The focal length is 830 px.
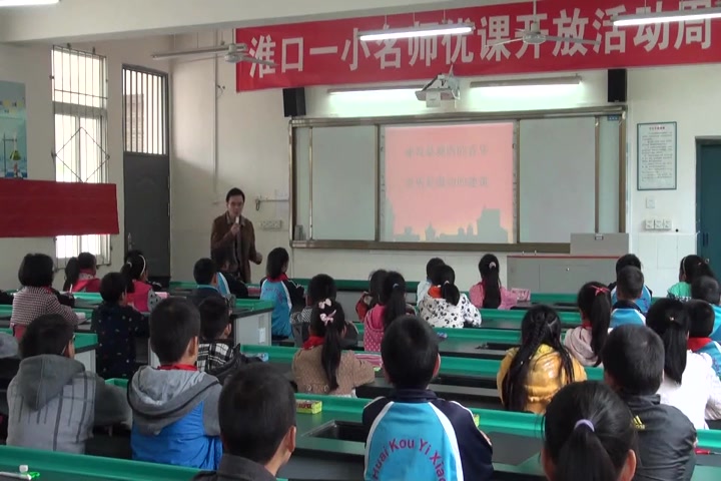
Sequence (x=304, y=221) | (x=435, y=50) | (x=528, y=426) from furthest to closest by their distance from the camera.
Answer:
(x=304, y=221)
(x=435, y=50)
(x=528, y=426)

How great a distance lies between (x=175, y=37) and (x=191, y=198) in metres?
1.93

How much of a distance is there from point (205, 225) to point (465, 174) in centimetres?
320

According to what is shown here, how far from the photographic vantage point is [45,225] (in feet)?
25.7

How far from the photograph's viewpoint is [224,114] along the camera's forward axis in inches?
382

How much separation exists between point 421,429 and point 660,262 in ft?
21.3

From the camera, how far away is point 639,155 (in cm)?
795

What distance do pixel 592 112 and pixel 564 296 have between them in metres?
2.57

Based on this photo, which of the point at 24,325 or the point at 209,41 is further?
the point at 209,41

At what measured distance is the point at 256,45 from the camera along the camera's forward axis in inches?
298

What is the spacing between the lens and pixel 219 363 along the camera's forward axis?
3.11 meters

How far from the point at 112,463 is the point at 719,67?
7.18 meters

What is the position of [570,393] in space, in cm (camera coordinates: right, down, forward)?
(35, 26, 140)

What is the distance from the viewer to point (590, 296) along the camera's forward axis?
3.54 m

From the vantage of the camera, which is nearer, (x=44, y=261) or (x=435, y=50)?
(x=44, y=261)

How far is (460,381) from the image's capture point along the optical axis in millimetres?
3416

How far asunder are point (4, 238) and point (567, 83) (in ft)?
18.0

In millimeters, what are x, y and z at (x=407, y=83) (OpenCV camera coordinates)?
(489, -1644, 8703)

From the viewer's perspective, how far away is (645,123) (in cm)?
793

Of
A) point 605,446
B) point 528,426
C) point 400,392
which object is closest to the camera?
point 605,446

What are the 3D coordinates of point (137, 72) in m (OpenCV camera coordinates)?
(-2.55, -1.92, 9.50)

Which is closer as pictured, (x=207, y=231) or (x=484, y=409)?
(x=484, y=409)

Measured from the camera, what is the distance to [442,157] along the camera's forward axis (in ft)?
28.5
